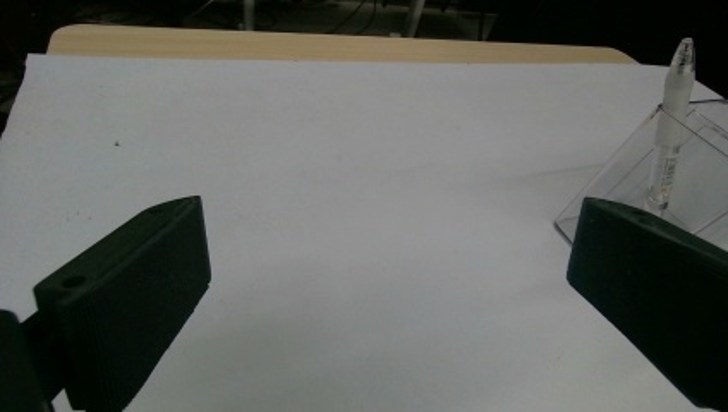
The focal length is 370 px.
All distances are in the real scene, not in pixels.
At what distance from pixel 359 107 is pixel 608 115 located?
29.6 centimetres

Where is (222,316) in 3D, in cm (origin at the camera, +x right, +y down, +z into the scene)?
(-6.8, 5.5, 18.1)

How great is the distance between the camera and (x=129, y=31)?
1.174 feet

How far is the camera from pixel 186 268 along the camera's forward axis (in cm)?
7.6

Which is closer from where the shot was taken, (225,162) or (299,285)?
(299,285)

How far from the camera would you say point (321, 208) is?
240 millimetres

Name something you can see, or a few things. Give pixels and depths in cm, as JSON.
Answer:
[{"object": "pen", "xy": [673, 129], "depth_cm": 19.4}]

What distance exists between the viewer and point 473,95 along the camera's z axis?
380 millimetres

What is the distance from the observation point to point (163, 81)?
0.291m

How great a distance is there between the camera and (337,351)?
0.599 feet

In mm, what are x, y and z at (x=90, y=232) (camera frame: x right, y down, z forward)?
(-144, 14, 195)

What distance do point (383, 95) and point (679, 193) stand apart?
0.230 meters

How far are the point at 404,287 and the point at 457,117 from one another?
19.4 centimetres

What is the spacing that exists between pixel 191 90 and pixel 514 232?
267 millimetres

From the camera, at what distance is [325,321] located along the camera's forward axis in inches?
7.51

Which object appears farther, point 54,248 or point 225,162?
point 225,162

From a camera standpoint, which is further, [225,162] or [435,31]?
[435,31]

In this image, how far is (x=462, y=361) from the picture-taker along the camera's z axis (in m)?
0.193
